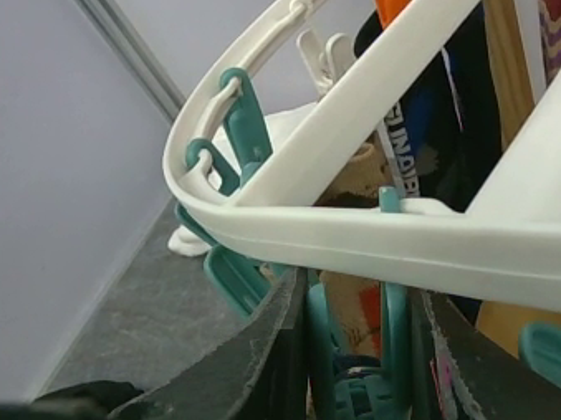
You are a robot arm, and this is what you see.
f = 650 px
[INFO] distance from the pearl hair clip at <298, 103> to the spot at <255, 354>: Not in view
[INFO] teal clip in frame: Yes
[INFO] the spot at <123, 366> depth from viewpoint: 0.76 m
